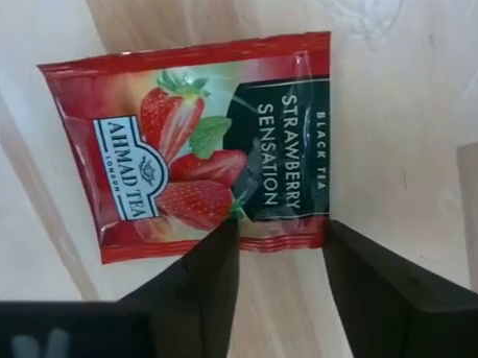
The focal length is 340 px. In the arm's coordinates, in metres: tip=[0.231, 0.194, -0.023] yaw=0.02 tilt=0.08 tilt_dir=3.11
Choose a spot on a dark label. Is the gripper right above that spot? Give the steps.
Dark label: at (275, 165)
Spot straight below the gripper: (282, 230)
Gap right in the image ~ -0.003 m
Gap up in the image ~ 0.029 m
Image right, in the arm's axes = (cos(yaw), sin(yaw)) = (cos(0.02), sin(0.02)) = (1.000, 0.020)
Image up, in the arm's axes = (-sin(yaw), cos(yaw)) = (-0.020, 1.000)
Move = gap right * image right + gap up * image up = -0.003 * (1.000, 0.020) + 0.029 * (-0.020, 1.000) = (-0.004, 0.029) m
New position = tip + move = (0.231, 0.194) + (-0.004, 0.029) = (0.227, 0.223) m
Distance to move = sqrt((-0.004)**2 + 0.029**2) = 0.029 m
Lined up (within 0.02 m)? 0.029 >= 0.02, so no
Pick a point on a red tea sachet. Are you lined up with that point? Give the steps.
Red tea sachet: at (196, 153)
Spot straight below the gripper: (282, 230)
Gap right in the image ~ -0.021 m
Gap up in the image ~ 0.031 m
Image right, in the arm's axes = (cos(yaw), sin(yaw)) = (cos(0.02), sin(0.02)) = (1.000, 0.020)
Image up, in the arm's axes = (-sin(yaw), cos(yaw)) = (-0.020, 1.000)
Move = gap right * image right + gap up * image up = -0.021 * (1.000, 0.020) + 0.031 * (-0.020, 1.000) = (-0.022, 0.031) m
New position = tip + move = (0.231, 0.194) + (-0.022, 0.031) = (0.209, 0.225) m
Distance to move = sqrt((-0.022)**2 + 0.031**2) = 0.038 m
Lined up (within 0.02 m)? 0.038 >= 0.02, so no
